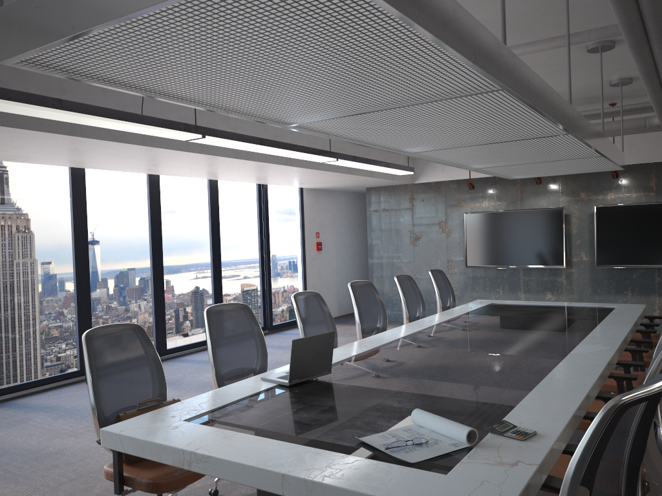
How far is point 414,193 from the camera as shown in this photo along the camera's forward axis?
10437mm

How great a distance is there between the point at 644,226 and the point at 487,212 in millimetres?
2328

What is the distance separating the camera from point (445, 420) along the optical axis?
2.47m

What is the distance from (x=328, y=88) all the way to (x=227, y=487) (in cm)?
265

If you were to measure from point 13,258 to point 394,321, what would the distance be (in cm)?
650

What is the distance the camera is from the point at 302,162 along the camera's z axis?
24.7 ft

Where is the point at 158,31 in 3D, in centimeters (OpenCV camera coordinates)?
(-56, -71, 187)

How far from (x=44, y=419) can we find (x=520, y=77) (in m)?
5.09

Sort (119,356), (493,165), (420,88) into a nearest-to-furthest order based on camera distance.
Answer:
(420,88), (119,356), (493,165)

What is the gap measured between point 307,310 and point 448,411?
2.11 meters

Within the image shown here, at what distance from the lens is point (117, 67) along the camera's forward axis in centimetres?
223

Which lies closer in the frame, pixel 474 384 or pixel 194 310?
pixel 474 384

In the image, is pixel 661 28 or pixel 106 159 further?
pixel 106 159

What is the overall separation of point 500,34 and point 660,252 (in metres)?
4.95

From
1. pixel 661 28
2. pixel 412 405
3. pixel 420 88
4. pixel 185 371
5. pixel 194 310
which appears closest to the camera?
pixel 420 88

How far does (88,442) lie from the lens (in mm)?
4722

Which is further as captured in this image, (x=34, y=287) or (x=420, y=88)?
(x=34, y=287)

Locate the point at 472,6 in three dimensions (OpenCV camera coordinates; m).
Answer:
(1.08, -1.85, 4.40)

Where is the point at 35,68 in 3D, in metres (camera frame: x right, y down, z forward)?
(-1.11, -0.68, 2.16)

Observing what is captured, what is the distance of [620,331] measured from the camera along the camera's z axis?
4744mm

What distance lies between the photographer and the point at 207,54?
212 cm

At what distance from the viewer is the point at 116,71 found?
228 centimetres

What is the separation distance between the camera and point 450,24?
209cm
